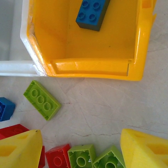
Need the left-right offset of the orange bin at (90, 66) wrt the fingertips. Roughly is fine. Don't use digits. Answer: Right twelve millimetres.
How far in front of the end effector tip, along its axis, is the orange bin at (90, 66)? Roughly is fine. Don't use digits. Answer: Eighty-five millimetres.
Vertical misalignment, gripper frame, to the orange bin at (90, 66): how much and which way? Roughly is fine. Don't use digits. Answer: Up twenty millimetres.
